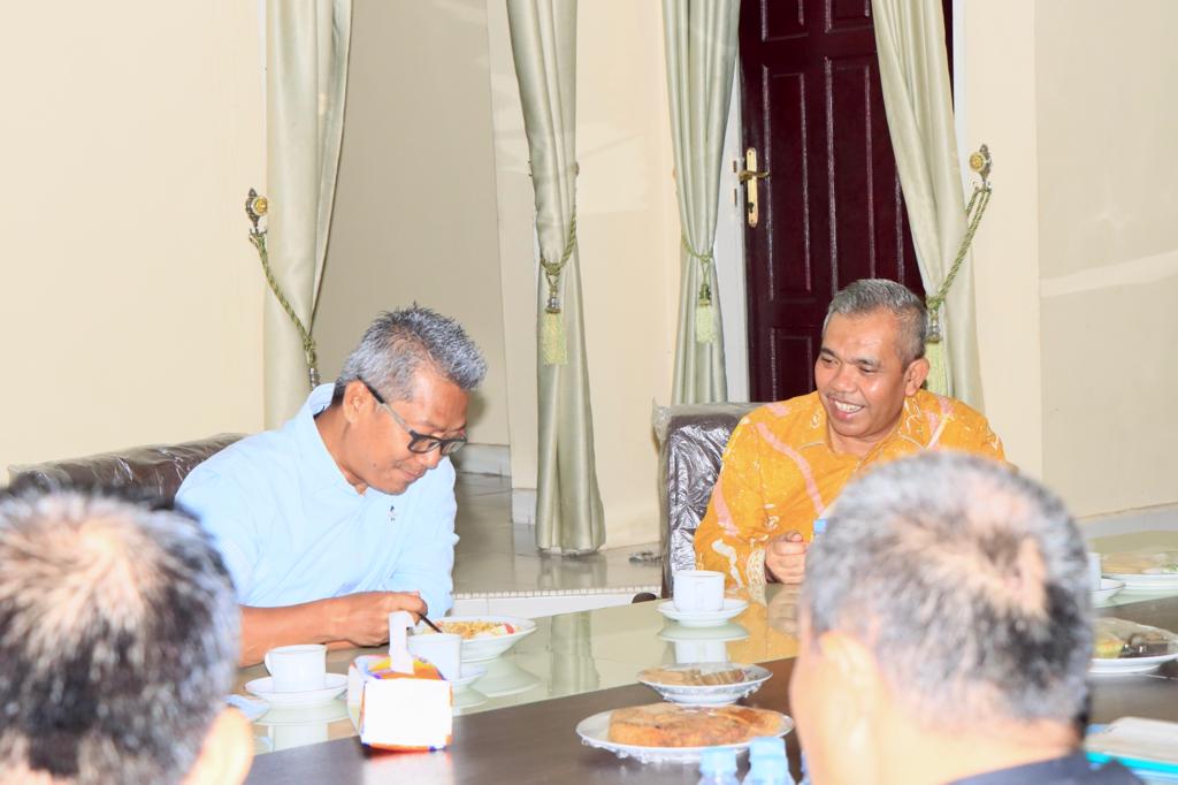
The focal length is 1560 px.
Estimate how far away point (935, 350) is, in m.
5.852
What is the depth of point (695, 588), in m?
2.732
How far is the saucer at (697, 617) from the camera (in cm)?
270.3
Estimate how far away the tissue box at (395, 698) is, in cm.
202.0
